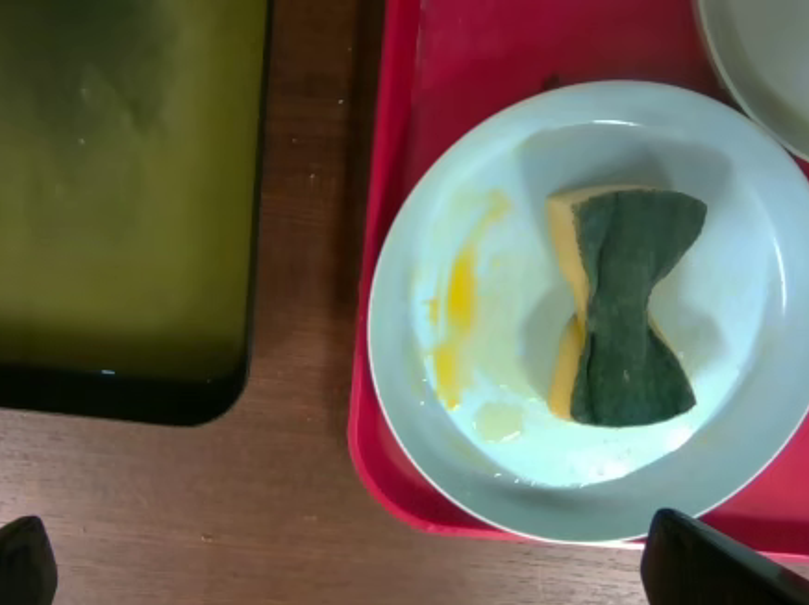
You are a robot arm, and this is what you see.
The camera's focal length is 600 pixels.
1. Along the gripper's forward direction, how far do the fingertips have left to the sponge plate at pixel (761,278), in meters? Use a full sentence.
To be level with the sponge plate at pixel (761,278), the gripper must still advance 0.166 m.
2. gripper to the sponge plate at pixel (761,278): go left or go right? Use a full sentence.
With respect to the fingers, the sponge plate at pixel (761,278) is located on the right.
